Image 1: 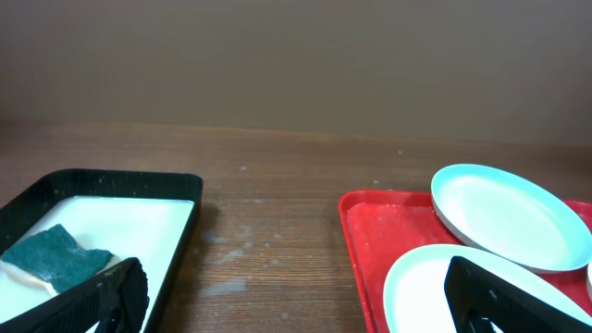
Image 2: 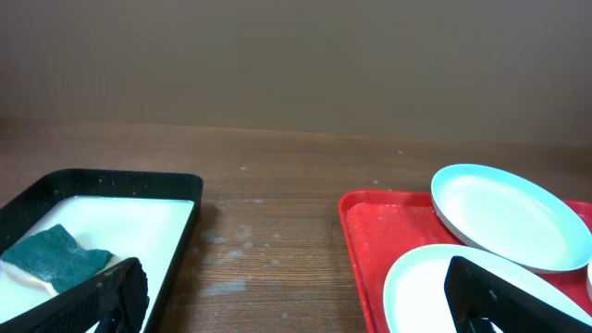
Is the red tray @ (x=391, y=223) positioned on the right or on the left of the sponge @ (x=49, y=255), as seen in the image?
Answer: Right
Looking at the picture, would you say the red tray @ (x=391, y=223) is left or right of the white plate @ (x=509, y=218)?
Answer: Left
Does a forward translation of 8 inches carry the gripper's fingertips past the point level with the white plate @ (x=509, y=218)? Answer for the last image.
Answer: No
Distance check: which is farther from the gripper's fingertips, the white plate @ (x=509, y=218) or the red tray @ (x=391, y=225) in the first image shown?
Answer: The white plate
